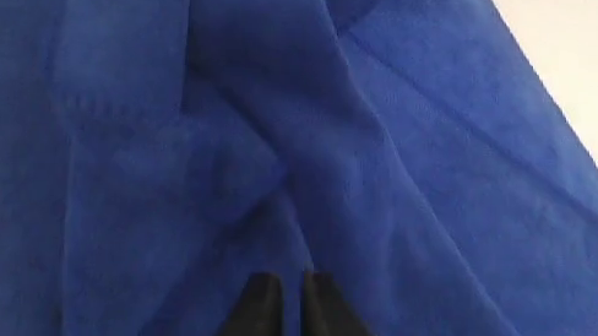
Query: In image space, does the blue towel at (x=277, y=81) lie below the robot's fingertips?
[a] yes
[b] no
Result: b
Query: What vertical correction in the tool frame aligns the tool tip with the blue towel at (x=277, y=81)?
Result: up 16 mm
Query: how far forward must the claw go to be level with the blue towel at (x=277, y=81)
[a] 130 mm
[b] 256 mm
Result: a
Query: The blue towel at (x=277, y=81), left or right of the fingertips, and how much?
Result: left 3 mm
